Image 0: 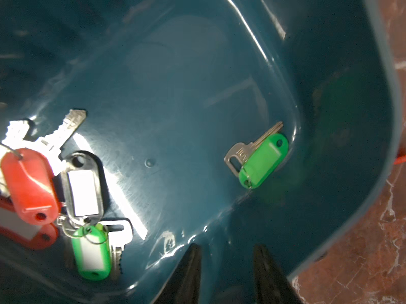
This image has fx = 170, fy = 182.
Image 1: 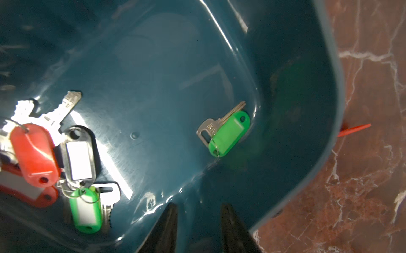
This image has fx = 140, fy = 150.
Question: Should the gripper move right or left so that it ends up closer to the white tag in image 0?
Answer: left

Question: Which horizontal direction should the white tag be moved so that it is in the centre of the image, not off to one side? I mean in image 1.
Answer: right

